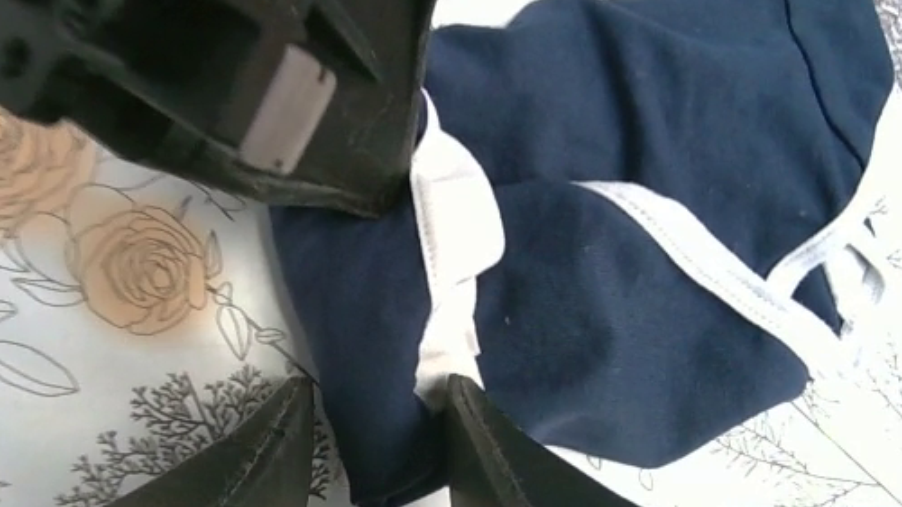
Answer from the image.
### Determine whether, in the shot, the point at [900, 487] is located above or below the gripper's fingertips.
below

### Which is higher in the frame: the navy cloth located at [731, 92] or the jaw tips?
the navy cloth located at [731, 92]

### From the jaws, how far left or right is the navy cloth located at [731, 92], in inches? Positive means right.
3.2

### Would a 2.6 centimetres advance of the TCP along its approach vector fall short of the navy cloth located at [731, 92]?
yes

